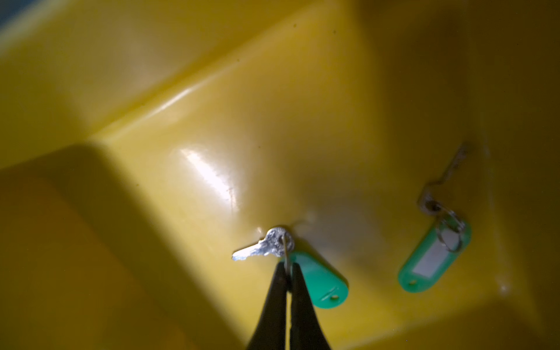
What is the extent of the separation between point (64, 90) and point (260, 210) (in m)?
0.093

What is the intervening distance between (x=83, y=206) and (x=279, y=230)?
9.5cm

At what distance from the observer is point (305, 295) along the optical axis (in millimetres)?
76

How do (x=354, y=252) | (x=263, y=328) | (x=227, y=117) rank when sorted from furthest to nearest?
1. (x=354, y=252)
2. (x=227, y=117)
3. (x=263, y=328)

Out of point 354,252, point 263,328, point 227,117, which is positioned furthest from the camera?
point 354,252

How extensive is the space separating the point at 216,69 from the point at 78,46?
2.04 inches

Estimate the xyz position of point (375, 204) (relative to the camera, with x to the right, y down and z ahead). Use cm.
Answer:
(4.9, 1.6, 9.9)

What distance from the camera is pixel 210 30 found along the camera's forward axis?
76 millimetres

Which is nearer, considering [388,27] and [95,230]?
[388,27]

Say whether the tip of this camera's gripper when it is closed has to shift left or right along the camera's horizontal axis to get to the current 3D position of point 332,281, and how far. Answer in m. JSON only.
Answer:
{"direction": "right", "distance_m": 0.029}

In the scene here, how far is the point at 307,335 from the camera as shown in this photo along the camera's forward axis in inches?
2.34

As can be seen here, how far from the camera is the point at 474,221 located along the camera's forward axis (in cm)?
10.3

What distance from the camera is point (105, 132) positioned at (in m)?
0.085

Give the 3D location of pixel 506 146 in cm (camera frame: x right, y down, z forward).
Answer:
(10.2, -1.0, 8.8)

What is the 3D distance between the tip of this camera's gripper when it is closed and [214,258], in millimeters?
37

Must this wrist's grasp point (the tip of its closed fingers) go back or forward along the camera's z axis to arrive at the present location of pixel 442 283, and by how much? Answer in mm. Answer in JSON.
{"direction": "forward", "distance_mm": 19}

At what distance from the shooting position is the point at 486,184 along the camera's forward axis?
97mm

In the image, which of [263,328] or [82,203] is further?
[82,203]

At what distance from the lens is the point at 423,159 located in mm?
93

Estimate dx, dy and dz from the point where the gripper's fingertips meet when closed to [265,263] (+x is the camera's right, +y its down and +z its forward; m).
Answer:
(-0.008, -0.004, 0.009)

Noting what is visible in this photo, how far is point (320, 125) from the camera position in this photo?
0.087 meters

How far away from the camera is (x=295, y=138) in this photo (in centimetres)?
8.8

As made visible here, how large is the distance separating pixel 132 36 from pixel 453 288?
0.654ft

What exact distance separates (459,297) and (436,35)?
13.6 cm

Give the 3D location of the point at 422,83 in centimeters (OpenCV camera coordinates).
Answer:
(6.1, -3.4, 8.3)

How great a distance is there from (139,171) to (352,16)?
10.9 cm
